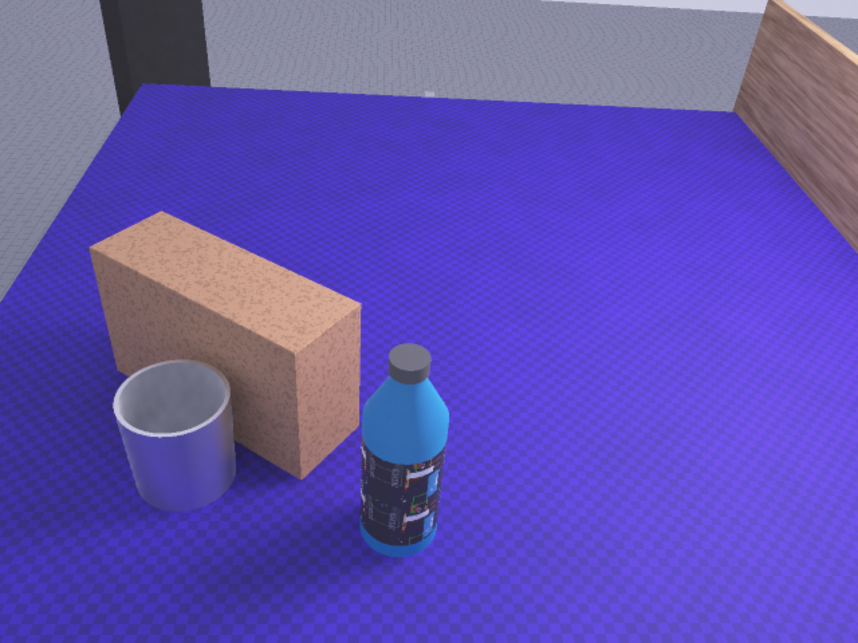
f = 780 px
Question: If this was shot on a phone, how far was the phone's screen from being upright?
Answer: 38 degrees.

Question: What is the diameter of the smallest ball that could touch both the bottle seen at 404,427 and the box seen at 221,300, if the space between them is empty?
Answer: 65 mm.

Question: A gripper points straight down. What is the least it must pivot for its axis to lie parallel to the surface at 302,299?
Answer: 90 degrees.

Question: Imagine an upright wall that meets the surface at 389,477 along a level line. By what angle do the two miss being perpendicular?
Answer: 90 degrees.

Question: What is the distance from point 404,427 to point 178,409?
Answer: 253 mm.

